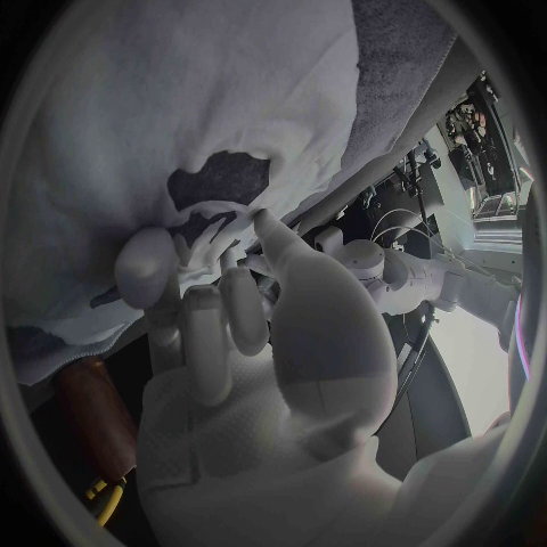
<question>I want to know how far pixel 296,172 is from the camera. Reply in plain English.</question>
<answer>Its depth is about 9.3 cm.</answer>
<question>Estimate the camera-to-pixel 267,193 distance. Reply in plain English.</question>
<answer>Close to 9.6 cm.</answer>
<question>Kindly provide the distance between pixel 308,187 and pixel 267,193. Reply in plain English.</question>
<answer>About 5.4 cm apart.</answer>
